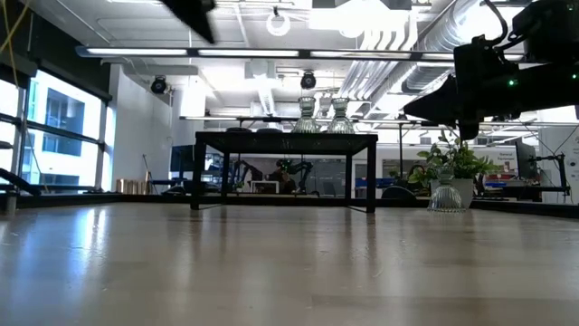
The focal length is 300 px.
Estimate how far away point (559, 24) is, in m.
0.356
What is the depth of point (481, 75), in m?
0.341
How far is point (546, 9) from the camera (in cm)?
36.4
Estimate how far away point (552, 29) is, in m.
0.360
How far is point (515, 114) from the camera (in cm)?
40.0
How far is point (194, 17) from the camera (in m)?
0.345
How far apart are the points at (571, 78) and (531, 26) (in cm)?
8.3
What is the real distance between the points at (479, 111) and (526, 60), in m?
0.096
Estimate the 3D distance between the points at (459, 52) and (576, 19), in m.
0.147
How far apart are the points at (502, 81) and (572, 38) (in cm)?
8.1
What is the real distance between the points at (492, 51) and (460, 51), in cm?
7.4
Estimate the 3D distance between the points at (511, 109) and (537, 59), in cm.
7.1
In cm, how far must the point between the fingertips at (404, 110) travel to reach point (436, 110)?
5.2
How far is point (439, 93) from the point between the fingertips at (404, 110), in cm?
5.4
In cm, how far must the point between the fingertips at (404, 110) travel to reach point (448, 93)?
6.5
